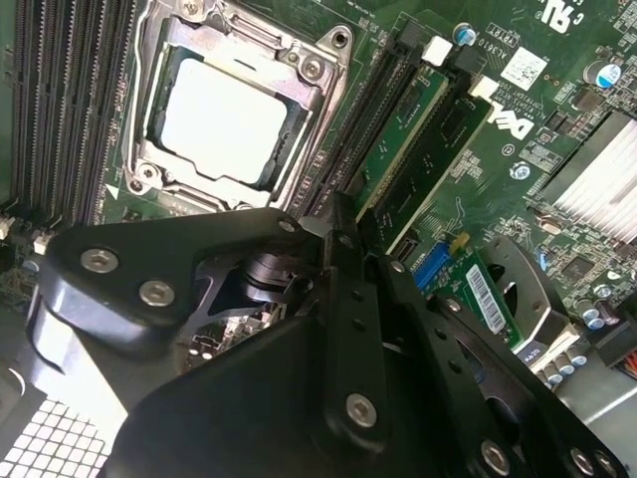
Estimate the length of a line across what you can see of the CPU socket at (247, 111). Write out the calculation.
Real size ≈ 7.3 cm
Edge pixels: (143, 91), (327, 127)
Size in pixels = sqrt((327 - 143)^2 + (127 - 91)^2) = 187 px
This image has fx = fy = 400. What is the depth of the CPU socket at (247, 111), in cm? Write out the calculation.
Distance from the camera = focal length * real size / size in pixels = 400 * 7.3 / 187 = 15.6 cm
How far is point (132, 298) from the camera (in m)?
0.070
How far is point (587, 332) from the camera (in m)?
0.210
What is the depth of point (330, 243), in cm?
12.0
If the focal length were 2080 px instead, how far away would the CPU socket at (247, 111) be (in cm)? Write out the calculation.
Distance from the camera = focal length * real size / size in pixels = 2080 * 7.3 / 187 = 81.2 cm
